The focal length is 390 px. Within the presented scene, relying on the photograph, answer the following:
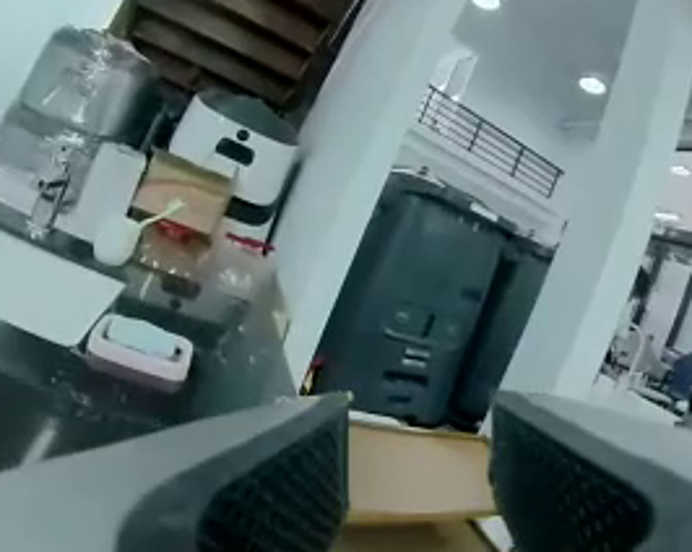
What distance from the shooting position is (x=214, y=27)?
7.207 feet

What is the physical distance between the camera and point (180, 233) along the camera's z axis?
1371mm

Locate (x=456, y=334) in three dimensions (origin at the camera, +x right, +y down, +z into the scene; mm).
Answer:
(419, 235, 1485)

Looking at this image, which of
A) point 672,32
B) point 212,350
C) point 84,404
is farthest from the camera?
point 672,32

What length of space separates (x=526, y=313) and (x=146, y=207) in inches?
66.29

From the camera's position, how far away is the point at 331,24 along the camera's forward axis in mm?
1978

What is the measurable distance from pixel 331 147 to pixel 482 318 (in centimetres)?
99.9

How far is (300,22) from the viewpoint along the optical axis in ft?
6.871

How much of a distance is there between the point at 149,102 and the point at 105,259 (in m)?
1.539

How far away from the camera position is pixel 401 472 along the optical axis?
798 millimetres

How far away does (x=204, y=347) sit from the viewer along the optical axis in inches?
23.44

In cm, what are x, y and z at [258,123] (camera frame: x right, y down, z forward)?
(-39.5, -64.7, 162.9)

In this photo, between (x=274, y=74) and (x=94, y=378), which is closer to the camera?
(x=94, y=378)

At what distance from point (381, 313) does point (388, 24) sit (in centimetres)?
119.2

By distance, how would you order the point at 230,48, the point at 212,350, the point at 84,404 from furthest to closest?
the point at 230,48 → the point at 212,350 → the point at 84,404

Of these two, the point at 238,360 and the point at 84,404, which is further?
the point at 238,360

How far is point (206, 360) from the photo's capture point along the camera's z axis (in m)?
0.563

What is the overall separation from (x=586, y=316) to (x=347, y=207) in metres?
0.869

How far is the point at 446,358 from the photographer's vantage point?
148.9 centimetres

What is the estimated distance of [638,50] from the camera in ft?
3.740

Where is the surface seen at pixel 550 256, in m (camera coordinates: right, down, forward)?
(0.974, -0.071, 1.722)

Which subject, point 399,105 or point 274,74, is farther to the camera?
point 274,74

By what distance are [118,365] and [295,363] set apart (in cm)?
75.4
